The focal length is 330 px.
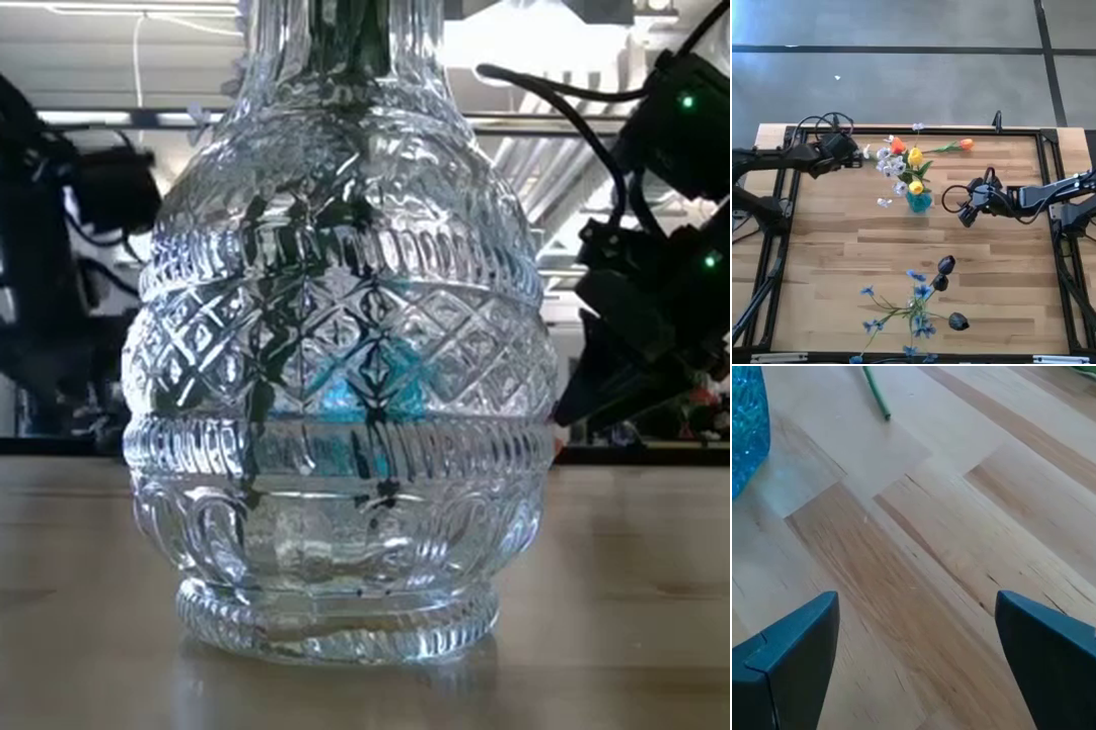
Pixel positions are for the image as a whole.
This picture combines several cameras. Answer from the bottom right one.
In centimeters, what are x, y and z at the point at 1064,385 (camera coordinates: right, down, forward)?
(9.8, -10.6, 22.0)

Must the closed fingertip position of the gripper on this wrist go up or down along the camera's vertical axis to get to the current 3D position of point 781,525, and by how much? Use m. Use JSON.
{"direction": "up", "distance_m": 0.031}

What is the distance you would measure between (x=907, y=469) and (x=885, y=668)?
4.26 inches

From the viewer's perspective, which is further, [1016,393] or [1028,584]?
[1016,393]

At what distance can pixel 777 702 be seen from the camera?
61mm

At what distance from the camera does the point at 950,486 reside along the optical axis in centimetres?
18.3

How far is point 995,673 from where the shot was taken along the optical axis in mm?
142

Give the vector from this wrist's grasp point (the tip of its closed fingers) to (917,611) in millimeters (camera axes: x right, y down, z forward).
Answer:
(-2, 10, 43)

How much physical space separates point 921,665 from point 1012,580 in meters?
0.06

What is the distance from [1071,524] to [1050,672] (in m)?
0.12

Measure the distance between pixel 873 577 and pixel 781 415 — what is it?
0.418ft

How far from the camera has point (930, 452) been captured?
7.62 inches

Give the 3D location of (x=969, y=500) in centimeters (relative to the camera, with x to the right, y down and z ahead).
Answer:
(3.0, -2.6, 18.0)

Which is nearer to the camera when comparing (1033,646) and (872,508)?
(1033,646)

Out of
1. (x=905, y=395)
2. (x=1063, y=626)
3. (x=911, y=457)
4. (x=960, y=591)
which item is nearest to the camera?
(x=1063, y=626)

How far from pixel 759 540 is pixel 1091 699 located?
6.14 inches

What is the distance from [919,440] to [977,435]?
0.04 metres

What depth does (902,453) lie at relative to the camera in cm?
19.3

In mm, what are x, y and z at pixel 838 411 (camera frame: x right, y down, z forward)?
(-48, -87, 206)

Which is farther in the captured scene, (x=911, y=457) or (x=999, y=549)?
(x=911, y=457)

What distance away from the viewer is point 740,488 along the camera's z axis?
0.17 metres

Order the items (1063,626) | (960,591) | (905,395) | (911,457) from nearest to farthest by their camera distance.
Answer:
1. (1063,626)
2. (960,591)
3. (911,457)
4. (905,395)

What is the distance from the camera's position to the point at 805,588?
155 mm

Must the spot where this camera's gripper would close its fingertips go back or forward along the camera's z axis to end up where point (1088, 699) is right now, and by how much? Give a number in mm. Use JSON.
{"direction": "back", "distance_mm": 43}

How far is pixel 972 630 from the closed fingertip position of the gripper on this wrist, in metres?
0.05

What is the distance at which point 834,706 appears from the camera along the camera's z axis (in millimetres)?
134

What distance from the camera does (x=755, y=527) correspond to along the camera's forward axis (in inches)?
6.63
